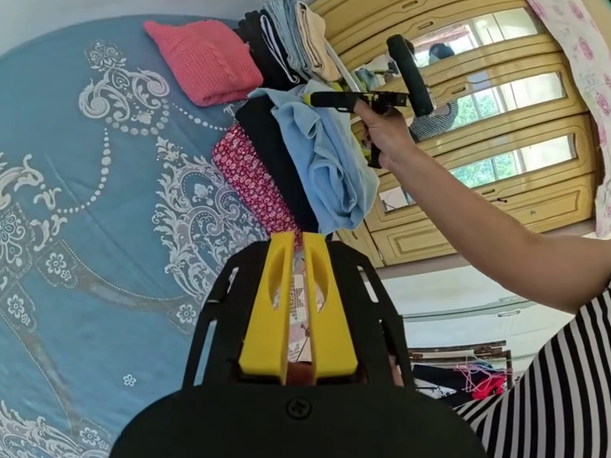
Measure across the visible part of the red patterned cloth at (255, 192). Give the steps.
Physical size ≈ 9.2 cm
Edge pixels: (242, 201), (273, 181)
Apparent size = sqrt((273 - 242)^2 + (201 - 181)^2) = 37 px
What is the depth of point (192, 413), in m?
0.04
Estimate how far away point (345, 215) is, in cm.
49.7
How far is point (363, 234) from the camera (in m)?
1.64
